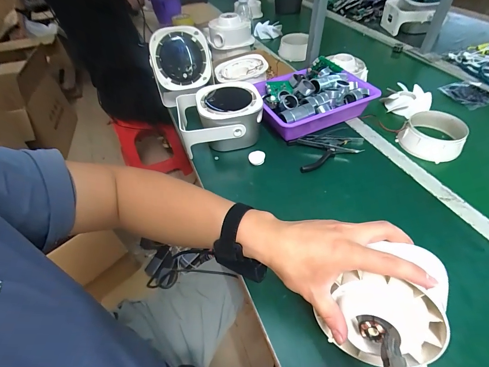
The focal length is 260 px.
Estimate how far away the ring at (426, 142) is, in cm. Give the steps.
Endpoints: (405, 124), (463, 147)
Real size ≈ 13.9 cm
Size in pixels = √((463 − 405)² + (147 − 124)²) = 62 px
Distance = focal length × real size / size in pixels = 260 × 13.9 / 62 = 58.3 cm
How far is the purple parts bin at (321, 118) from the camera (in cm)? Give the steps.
Endpoints: (264, 120), (375, 87)
Real size ≈ 28.9 cm
Size in pixels = √((375 − 264)² + (120 − 87)²) = 116 px
Distance = focal length × real size / size in pixels = 260 × 28.9 / 116 = 64.8 cm
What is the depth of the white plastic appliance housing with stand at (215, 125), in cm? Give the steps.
Endpoints: (178, 127), (263, 108)
Real size ≈ 20.2 cm
Size in pixels = √((263 − 178)² + (127 − 108)²) = 87 px
Distance = focal length × real size / size in pixels = 260 × 20.2 / 87 = 60.4 cm
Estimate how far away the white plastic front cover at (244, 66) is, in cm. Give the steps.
Endpoints: (215, 78), (268, 64)
Real size ≈ 14.8 cm
Size in pixels = √((268 − 215)² + (78 − 64)²) = 55 px
Distance = focal length × real size / size in pixels = 260 × 14.8 / 55 = 70.0 cm
